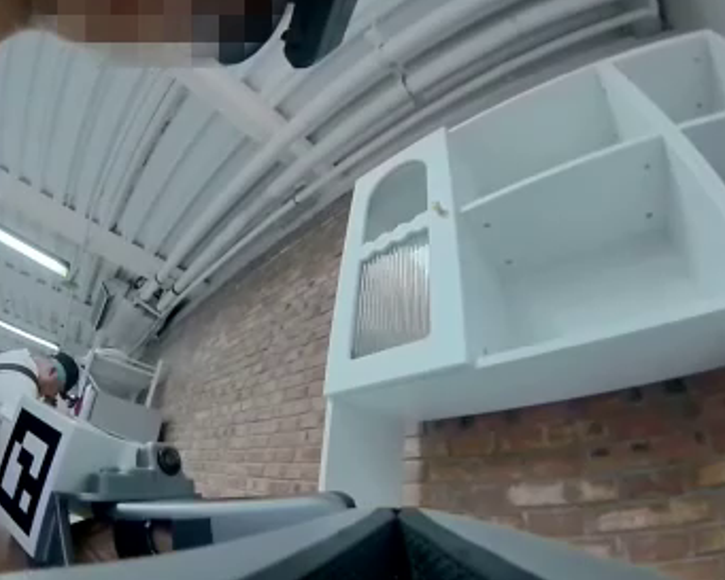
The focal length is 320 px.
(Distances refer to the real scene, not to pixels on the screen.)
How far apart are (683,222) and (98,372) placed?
421.6 centimetres

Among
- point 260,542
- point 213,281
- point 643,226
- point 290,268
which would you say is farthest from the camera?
point 213,281

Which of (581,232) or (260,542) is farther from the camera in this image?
(581,232)

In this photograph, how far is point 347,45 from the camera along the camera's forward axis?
157.5 cm

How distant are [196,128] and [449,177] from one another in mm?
2156

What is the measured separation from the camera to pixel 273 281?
1.976m

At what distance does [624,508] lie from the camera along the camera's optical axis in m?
0.390

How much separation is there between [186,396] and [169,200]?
1.673m

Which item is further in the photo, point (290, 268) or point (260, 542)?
point (290, 268)

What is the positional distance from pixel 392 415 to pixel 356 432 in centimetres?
10.9

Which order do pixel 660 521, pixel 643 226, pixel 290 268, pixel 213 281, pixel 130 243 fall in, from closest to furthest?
pixel 660 521 < pixel 643 226 < pixel 290 268 < pixel 213 281 < pixel 130 243

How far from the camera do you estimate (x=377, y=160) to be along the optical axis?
1711mm

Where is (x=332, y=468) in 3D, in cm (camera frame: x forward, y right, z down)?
(53.6, -6.1, 32.6)

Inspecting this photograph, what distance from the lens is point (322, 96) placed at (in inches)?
57.10

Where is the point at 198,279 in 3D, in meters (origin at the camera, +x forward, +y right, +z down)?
(2.646, -1.390, -0.116)

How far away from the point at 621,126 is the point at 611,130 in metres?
0.086

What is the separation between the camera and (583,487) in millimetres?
461

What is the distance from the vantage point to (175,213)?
276.5 cm

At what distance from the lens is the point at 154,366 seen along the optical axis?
3.200 meters

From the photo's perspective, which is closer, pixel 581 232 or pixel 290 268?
pixel 581 232

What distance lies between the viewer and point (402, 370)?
49.8 cm

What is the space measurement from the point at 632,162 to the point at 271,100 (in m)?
1.989

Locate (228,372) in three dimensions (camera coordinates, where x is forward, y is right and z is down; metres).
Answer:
(1.815, -0.803, 0.472)
